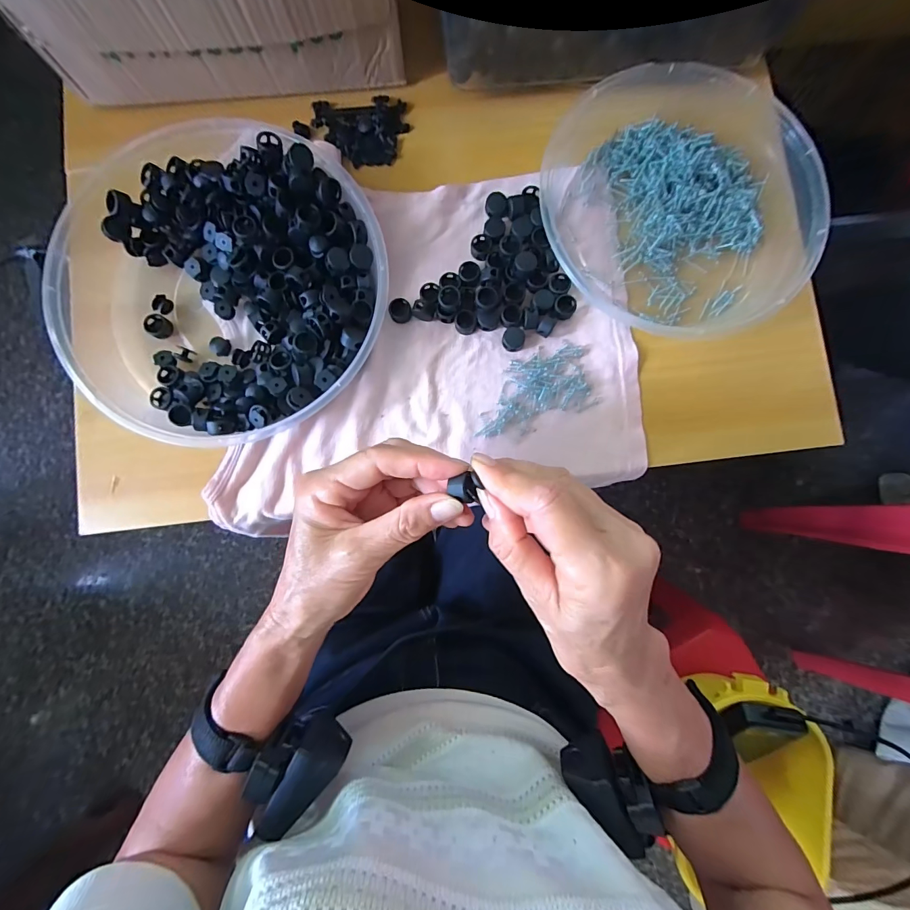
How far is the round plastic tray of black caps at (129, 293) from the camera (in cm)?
29.6
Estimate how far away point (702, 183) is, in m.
0.28
